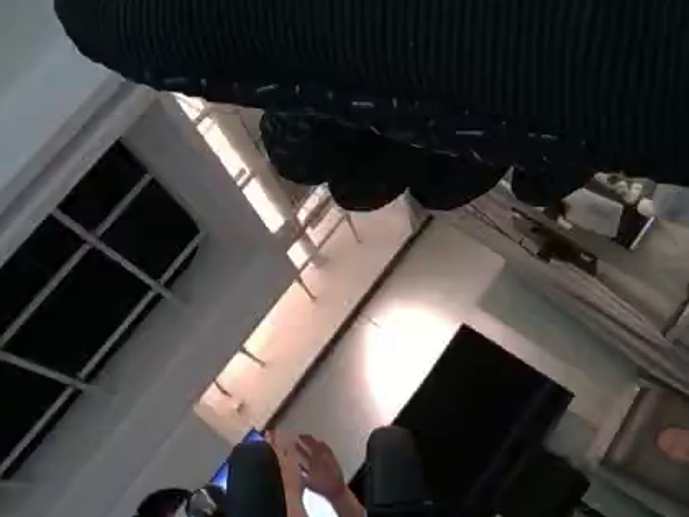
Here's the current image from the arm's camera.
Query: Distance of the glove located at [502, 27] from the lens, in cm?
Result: I'd estimate 6.2 cm.
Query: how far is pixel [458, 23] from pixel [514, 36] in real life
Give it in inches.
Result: My estimate is 0.2 in.
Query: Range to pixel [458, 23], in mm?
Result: It's 64 mm away.
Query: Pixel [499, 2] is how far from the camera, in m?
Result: About 0.062 m.
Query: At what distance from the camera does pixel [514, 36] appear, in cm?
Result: Looks like 6.2 cm.
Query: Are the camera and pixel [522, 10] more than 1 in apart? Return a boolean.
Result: True
